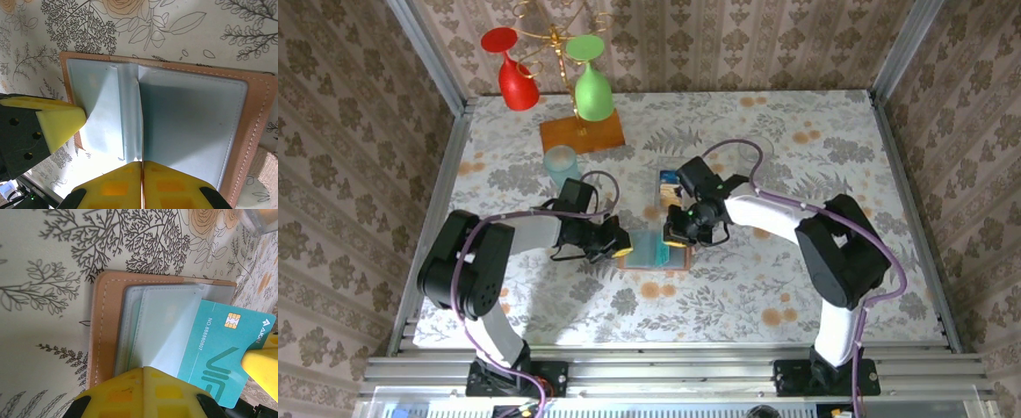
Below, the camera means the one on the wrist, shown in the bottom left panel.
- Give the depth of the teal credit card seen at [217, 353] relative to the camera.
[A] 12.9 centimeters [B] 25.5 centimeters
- A
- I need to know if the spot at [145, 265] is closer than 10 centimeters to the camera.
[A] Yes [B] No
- A
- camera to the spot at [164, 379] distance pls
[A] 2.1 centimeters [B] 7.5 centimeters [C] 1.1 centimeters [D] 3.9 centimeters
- B
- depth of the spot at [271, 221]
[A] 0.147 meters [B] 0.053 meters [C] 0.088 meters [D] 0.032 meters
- A
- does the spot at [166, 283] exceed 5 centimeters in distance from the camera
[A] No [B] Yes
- B
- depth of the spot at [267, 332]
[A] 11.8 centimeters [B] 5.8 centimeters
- A
